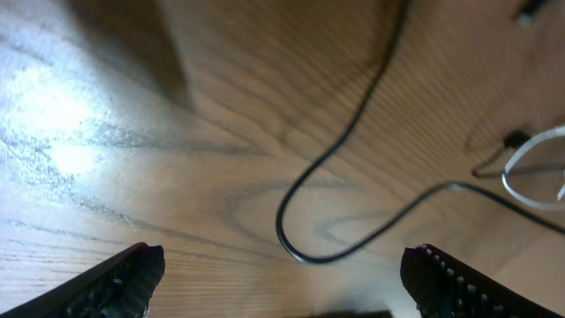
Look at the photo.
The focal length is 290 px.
The spot at pixel column 18, row 232 sits 5.2 inches from the camera.
The z-distance from the camera to the spot at pixel column 328, row 227 is 9.5 inches.
Relative to the camera, the spot at pixel column 335, row 212 sits at a depth of 9.1 inches.
